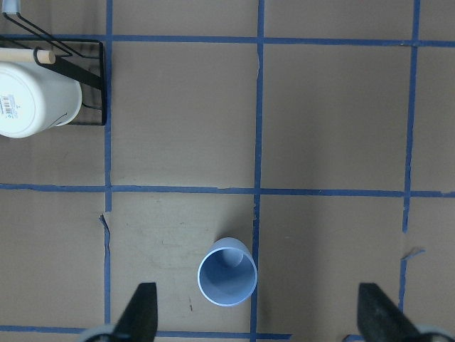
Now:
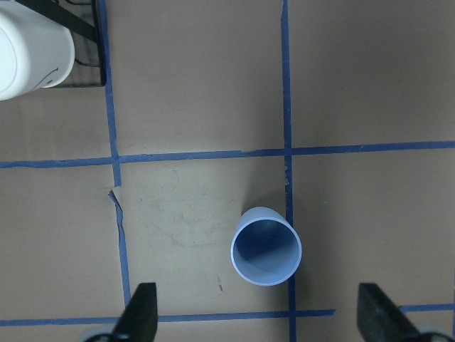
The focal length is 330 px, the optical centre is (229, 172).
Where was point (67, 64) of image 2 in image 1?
[74, 109]
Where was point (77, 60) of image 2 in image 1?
[83, 103]
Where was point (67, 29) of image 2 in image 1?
[78, 82]
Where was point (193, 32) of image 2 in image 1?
[182, 86]
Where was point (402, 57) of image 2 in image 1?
[355, 118]
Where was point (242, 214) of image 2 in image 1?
[214, 242]
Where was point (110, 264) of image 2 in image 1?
[95, 280]
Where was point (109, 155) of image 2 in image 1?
[103, 184]
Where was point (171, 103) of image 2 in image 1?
[160, 143]
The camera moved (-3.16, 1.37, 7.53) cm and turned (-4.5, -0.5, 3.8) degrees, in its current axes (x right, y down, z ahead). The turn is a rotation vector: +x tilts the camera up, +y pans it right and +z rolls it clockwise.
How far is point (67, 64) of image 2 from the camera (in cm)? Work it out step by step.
In image 1: (74, 109)
Lens distortion: small
With the camera's turn undone = (74, 109) rotated by (4.5, 0.5, -3.8) degrees = (70, 93)
Shift in y = 93 - 64 = 29 px
Pixels from centre = 93 - 172 = -79 px
Depth = (focal length · move down - pixels from centre · move ahead) / shift = (330 · 1.37 - (-79) · 7.53) / 29 = (452.1 - (-594.87)) / 29 = 1046.97 / 29 = 36.1 cm
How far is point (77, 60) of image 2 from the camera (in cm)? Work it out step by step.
In image 1: (83, 103)
Lens distortion: small
With the camera's turn undone = (83, 103) rotated by (4.5, 0.5, -3.8) degrees = (79, 86)
Shift in y = 86 - 60 = 26 px
Pixels from centre = 86 - 172 = -86 px
Depth = (focal length · move down - pixels from centre · move ahead) / shift = (330 · 1.37 - (-86) · 7.53) / 26 = (452.1 - (-647.58)) / 26 = 1099.68 / 26 = 42.3 cm
